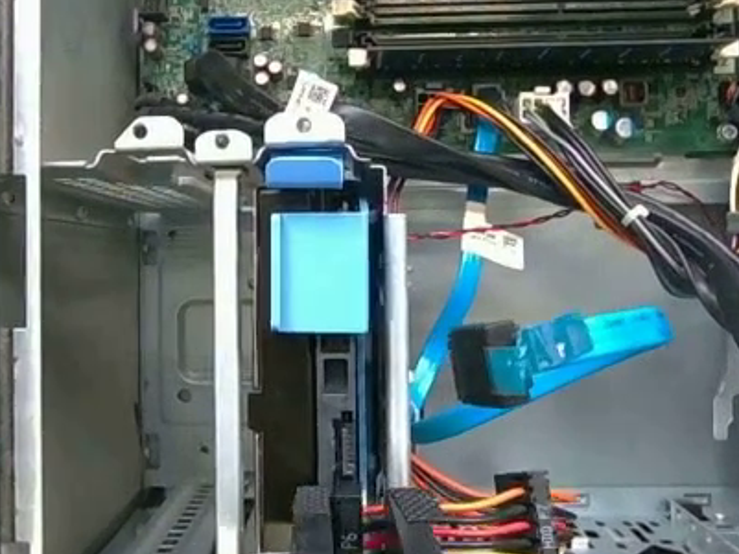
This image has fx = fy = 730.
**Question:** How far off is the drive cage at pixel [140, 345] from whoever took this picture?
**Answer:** 30.9 cm

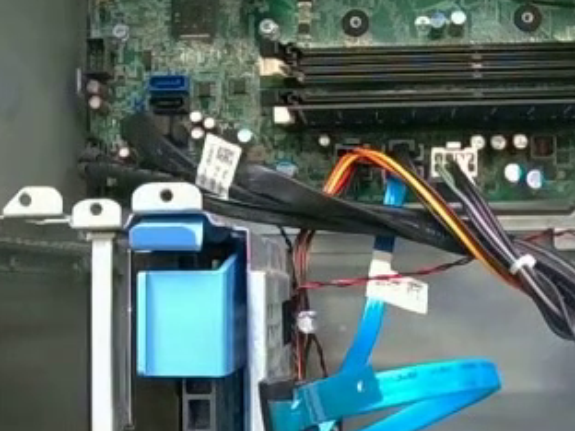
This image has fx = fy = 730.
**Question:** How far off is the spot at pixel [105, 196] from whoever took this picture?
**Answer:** 32.2 cm

